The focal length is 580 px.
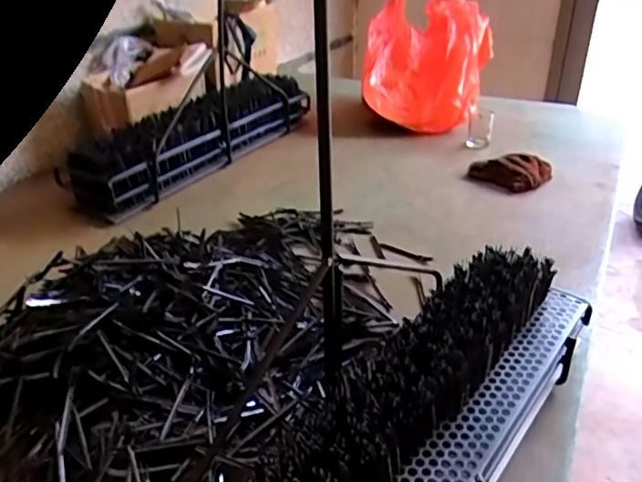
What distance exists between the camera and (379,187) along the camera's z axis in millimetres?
1063

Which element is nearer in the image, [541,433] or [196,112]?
[541,433]

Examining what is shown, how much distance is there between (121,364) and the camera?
609 millimetres

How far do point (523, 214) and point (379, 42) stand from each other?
1.807ft

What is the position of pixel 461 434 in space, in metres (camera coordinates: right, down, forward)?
(0.123, 0.169, 0.509)

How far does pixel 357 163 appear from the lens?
111.4 centimetres

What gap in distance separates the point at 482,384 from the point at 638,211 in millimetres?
1634

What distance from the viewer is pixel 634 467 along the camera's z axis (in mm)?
1201

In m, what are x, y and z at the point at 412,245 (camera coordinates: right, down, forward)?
(0.143, 0.006, 0.910)

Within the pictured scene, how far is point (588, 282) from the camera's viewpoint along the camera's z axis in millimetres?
819

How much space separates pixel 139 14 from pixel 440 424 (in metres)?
1.169

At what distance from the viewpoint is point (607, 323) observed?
1574mm

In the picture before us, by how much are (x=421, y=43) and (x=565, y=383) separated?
0.862 metres

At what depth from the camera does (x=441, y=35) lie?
1.266 m

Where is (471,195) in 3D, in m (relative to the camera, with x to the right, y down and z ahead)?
(0.266, -0.080, 1.038)

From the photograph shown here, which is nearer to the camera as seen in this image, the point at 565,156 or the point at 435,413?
the point at 435,413

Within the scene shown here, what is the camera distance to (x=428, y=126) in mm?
1271

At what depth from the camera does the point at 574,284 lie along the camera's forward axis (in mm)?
834

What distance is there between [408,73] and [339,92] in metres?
0.161

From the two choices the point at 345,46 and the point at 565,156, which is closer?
the point at 565,156

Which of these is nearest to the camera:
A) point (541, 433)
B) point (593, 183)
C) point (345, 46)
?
point (541, 433)

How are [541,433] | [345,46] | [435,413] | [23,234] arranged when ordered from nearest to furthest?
[435,413] < [541,433] < [23,234] < [345,46]

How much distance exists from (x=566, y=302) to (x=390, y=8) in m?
0.879
